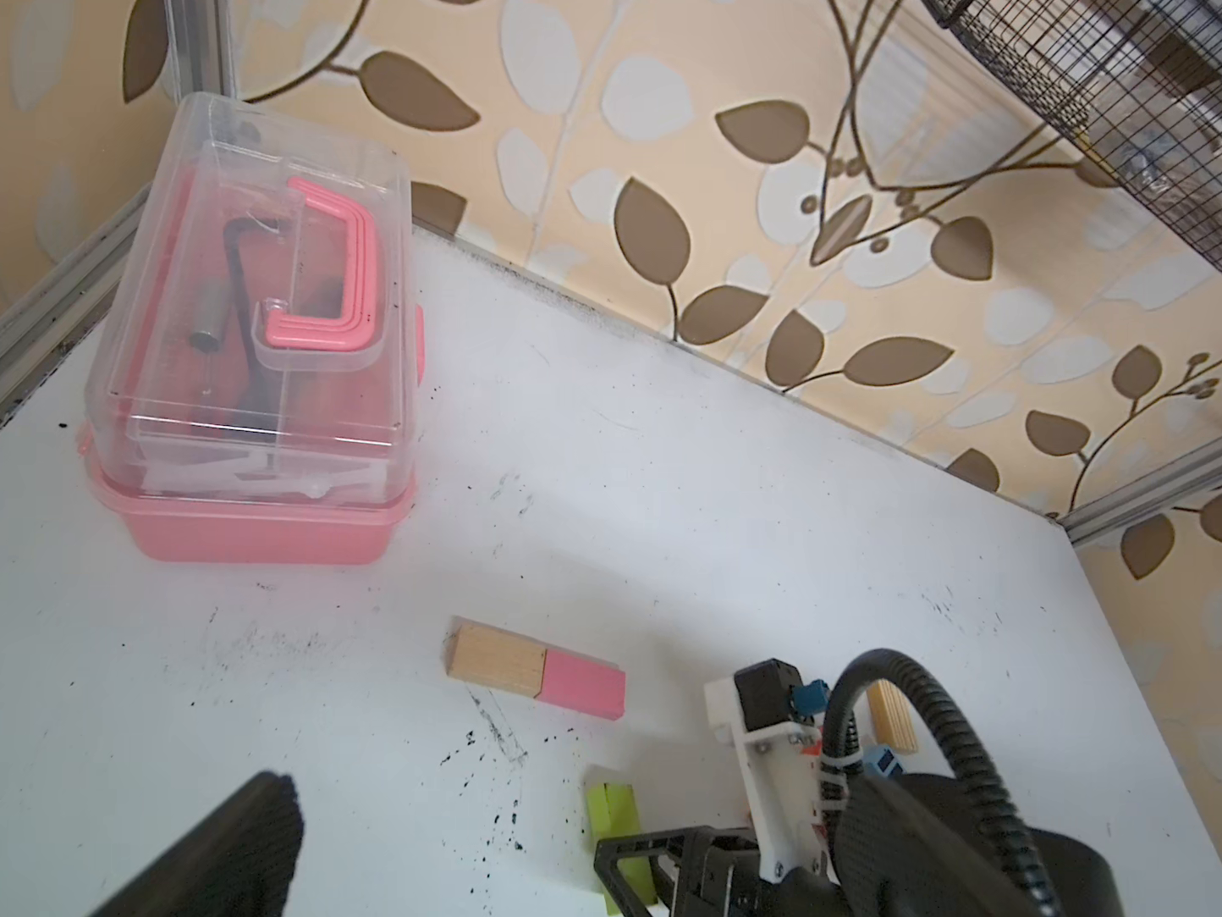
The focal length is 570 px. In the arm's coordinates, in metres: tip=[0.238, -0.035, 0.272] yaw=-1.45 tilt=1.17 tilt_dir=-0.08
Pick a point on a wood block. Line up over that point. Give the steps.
Wood block: pixel (495, 659)
Spot straight below the gripper: (359, 902)
Offset right in the picture ≈ 0.055 m
Offset up in the picture ≈ 0.119 m
Picture right, in the arm's axes = (cos(yaw), sin(yaw)) = (cos(-1.45), sin(-1.45)) = (0.121, -0.993)
Picture up, in the arm's axes = (-sin(yaw), cos(yaw)) = (0.993, 0.121)
Move = offset right × picture right + offset up × picture up = 0.055 × (0.121, -0.993) + 0.119 × (0.993, 0.121) = (0.125, -0.040) m
Target = tip + move = (0.238, -0.035) + (0.125, -0.040) = (0.363, -0.075) m
Distance to move = √(0.125² + (-0.040)²) = 0.131 m
Lined up already (within 0.02 m)? 0.131 ≥ 0.02, so no
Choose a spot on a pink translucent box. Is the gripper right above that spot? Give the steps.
Pink translucent box: pixel (258, 366)
Spot straight below the gripper: (359, 902)
Offset right in the picture ≈ -0.110 m
Offset up in the picture ≈ 0.203 m
Picture right, in the arm's axes = (cos(yaw), sin(yaw)) = (cos(-1.45), sin(-1.45)) = (0.121, -0.993)
Picture up, in the arm's axes = (-sin(yaw), cos(yaw)) = (0.993, 0.121)
Move = offset right × picture right + offset up × picture up = -0.110 × (0.121, -0.993) + 0.203 × (0.993, 0.121) = (0.188, 0.134) m
Target = tip + move = (0.238, -0.035) + (0.188, 0.134) = (0.426, 0.099) m
Distance to move = √(0.188² + 0.134²) = 0.231 m
Lined up (within 0.02 m)? 0.231 ≥ 0.02, so no
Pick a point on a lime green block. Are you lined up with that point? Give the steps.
Lime green block: pixel (613, 814)
Spot straight below the gripper: (359, 902)
Offset right in the picture ≈ 0.138 m
Offset up in the picture ≈ 0.043 m
Picture right, in the arm's axes = (cos(yaw), sin(yaw)) = (cos(-1.45), sin(-1.45)) = (0.121, -0.993)
Picture up, in the arm's axes = (-sin(yaw), cos(yaw)) = (0.993, 0.121)
Move = offset right × picture right + offset up × picture up = 0.138 × (0.121, -0.993) + 0.043 × (0.993, 0.121) = (0.059, -0.132) m
Target = tip + move = (0.238, -0.035) + (0.059, -0.132) = (0.297, -0.167) m
Distance to move = √(0.059² + (-0.132)²) = 0.145 m
Lined up (within 0.02 m)? 0.145 ≥ 0.02, so no
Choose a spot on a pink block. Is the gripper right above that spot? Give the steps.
Pink block: pixel (586, 683)
Spot straight below the gripper: (359, 902)
Offset right in the picture ≈ 0.117 m
Offset up in the picture ≈ 0.113 m
Picture right, in the arm's axes = (cos(yaw), sin(yaw)) = (cos(-1.45), sin(-1.45)) = (0.121, -0.993)
Picture up, in the arm's axes = (-sin(yaw), cos(yaw)) = (0.993, 0.121)
Move = offset right × picture right + offset up × picture up = 0.117 × (0.121, -0.993) + 0.113 × (0.993, 0.121) = (0.126, -0.103) m
Target = tip + move = (0.238, -0.035) + (0.126, -0.103) = (0.364, -0.138) m
Distance to move = √(0.126² + (-0.103)²) = 0.163 m
Lined up (within 0.02 m)? 0.163 ≥ 0.02, so no
